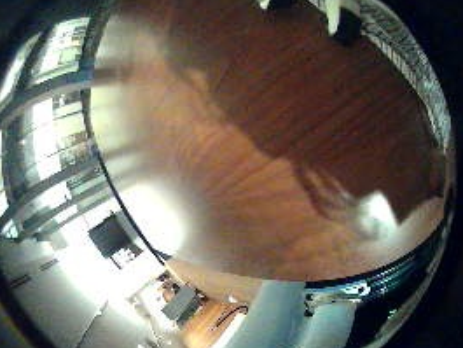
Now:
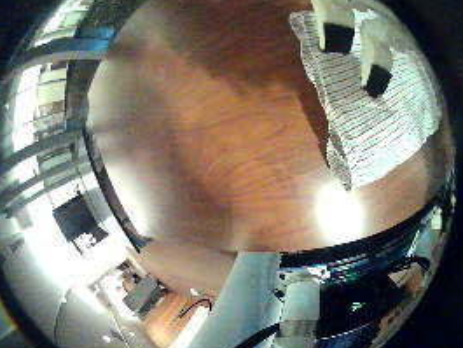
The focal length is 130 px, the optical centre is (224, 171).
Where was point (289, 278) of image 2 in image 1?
[319, 299]
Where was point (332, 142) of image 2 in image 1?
moved
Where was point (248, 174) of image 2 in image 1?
[210, 166]
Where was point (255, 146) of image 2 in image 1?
[204, 117]
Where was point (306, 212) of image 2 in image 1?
[327, 224]
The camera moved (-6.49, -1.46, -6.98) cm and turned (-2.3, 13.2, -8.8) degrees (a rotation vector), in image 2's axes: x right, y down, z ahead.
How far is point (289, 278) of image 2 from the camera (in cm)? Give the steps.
Match in image 1: (319, 299)
Lens distortion: too large to triangulate
Depth ≈ 25.5 cm
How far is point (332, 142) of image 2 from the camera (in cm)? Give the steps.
Match in image 1: it moved, so can't triangulate
Depth ≈ 8.9 cm
